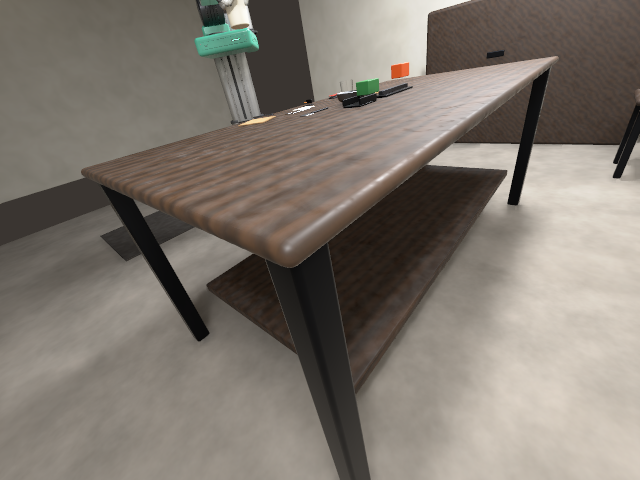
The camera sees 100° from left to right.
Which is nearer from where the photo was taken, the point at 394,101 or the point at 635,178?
the point at 394,101

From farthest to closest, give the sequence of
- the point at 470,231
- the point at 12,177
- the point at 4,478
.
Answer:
1. the point at 12,177
2. the point at 470,231
3. the point at 4,478

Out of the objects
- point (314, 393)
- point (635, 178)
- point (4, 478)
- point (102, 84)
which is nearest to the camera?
point (314, 393)

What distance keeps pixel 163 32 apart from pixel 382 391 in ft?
24.50

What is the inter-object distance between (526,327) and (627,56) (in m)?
2.47

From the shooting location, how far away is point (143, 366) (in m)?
1.15

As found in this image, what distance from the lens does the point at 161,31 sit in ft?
18.03

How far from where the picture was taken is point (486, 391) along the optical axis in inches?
33.24

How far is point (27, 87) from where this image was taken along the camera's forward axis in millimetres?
4369

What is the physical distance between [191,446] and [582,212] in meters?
2.20

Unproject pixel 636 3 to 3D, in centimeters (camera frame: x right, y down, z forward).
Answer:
(219.2, -163.8, 186.6)

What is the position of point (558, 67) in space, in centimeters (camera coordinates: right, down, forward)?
(199.2, -144.1, 225.0)

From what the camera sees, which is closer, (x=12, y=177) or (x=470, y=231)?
(x=470, y=231)

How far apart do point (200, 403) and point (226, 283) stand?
0.43 m

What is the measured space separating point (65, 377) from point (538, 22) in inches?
152.67

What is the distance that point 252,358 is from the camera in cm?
109.1

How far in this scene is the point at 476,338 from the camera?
100.1 centimetres

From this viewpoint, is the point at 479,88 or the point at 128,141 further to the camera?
the point at 128,141

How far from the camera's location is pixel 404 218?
1.32 metres

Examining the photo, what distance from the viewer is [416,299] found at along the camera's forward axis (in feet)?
2.86

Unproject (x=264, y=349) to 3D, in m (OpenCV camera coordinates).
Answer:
(-0.230, 0.455, 1.119)

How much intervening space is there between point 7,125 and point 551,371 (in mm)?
7062

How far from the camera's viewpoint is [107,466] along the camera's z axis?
2.772 feet
